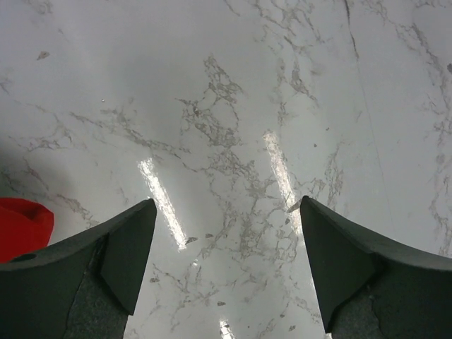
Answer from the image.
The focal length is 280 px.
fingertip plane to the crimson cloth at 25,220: 24 millimeters.
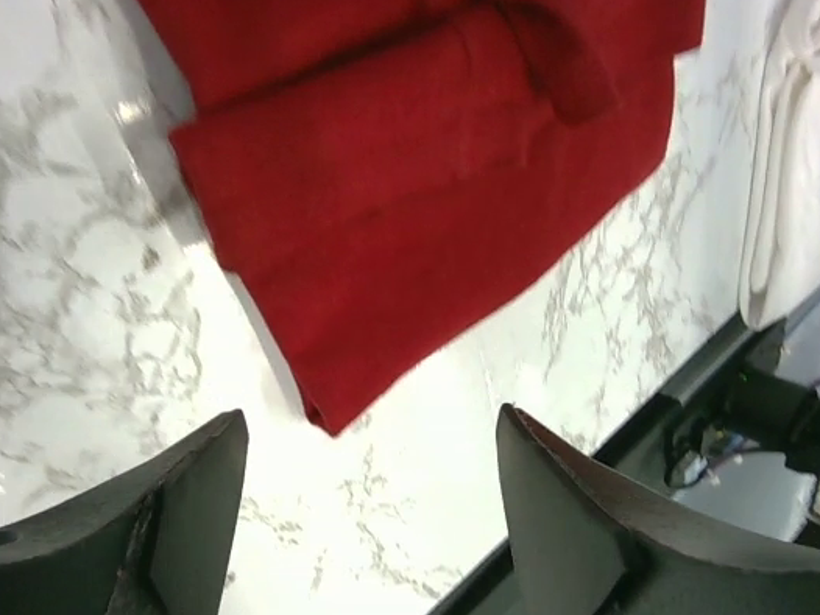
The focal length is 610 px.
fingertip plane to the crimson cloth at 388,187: 105 millimeters.
